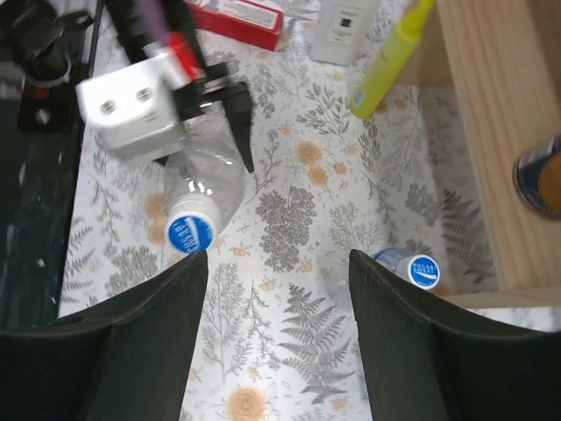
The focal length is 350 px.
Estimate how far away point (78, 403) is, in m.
0.060
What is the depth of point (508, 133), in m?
0.341
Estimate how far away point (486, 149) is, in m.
0.331
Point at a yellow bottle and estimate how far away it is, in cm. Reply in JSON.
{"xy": [404, 39], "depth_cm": 41.9}
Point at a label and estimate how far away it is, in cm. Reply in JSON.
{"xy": [189, 232], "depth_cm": 19.1}
